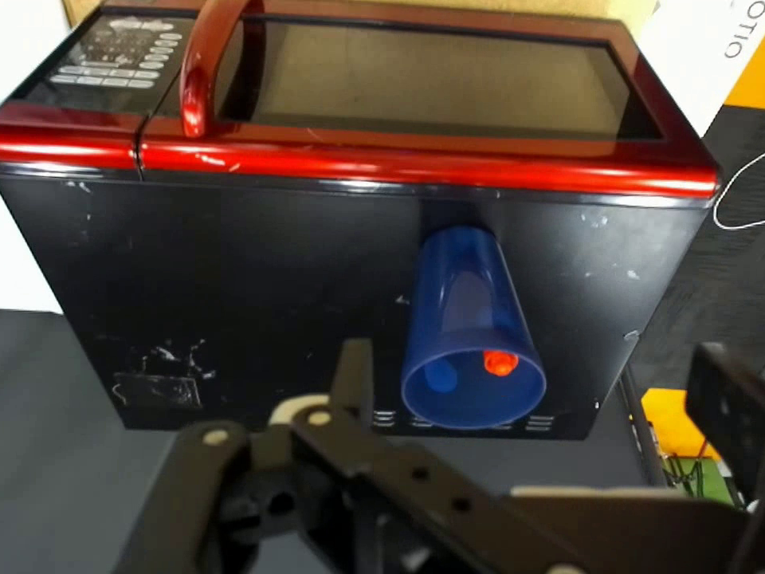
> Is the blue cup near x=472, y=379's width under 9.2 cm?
Yes
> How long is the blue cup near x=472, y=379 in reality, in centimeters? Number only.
13.0
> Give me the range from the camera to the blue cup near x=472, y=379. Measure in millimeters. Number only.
391
